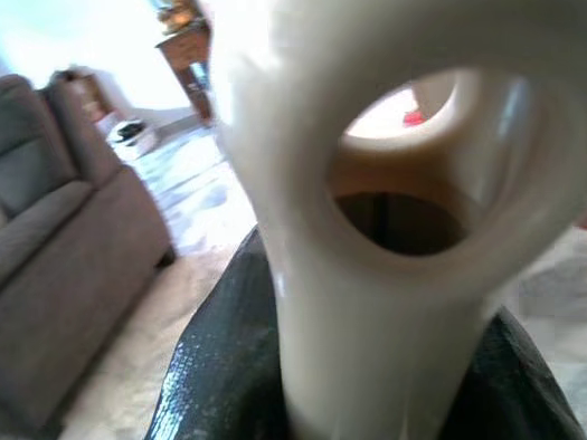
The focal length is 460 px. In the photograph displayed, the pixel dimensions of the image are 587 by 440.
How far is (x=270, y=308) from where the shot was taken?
62 mm

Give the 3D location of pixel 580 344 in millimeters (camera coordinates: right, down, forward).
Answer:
(519, 225, 806)

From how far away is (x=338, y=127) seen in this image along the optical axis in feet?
0.163

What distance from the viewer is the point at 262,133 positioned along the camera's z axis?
50mm

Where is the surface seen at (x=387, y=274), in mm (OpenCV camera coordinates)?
(11, 6, 53)

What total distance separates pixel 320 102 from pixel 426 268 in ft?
0.078

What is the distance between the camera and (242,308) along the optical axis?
6.4cm

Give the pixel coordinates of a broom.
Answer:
[416, 219]

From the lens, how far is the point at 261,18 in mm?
48

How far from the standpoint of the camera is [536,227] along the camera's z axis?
0.055 metres

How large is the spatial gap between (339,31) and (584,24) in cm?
2.4

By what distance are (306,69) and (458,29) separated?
16 millimetres

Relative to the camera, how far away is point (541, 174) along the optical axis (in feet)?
0.176

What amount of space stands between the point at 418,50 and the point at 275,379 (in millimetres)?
42

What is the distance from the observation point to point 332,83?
0.152 feet
